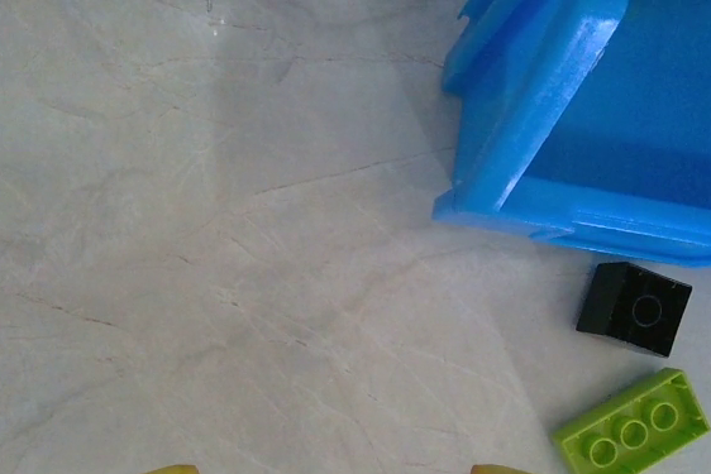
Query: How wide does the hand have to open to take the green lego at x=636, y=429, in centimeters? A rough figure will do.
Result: About 3 cm
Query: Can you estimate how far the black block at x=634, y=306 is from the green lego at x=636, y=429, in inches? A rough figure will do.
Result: About 2 in
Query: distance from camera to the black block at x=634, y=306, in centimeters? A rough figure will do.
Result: About 20 cm
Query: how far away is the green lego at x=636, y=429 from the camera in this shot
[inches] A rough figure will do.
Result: About 9 in
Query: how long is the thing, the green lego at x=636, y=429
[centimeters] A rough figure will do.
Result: About 6 cm
